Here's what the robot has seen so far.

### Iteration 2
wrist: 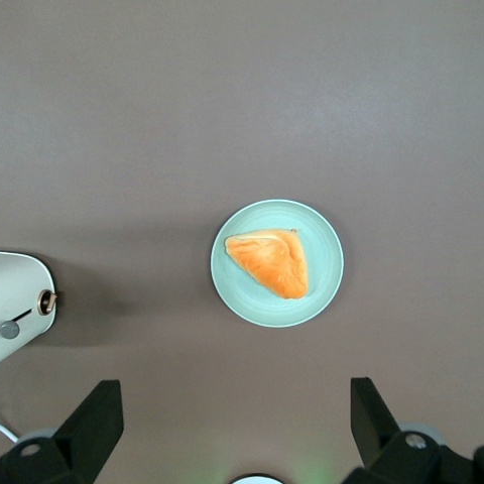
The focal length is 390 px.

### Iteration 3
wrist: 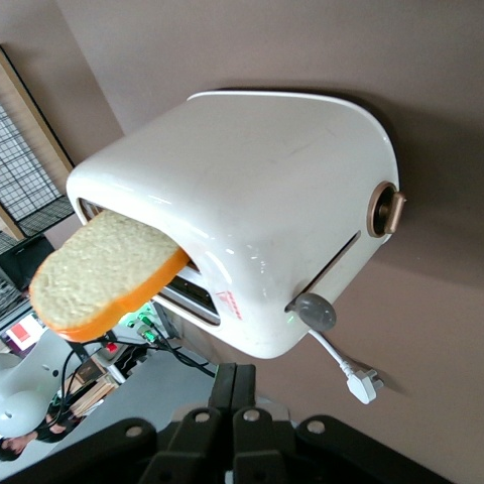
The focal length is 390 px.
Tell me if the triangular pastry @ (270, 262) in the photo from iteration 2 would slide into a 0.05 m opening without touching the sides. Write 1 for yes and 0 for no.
0

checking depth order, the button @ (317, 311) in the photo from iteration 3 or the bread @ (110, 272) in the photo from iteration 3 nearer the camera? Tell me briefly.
I'd say the button.

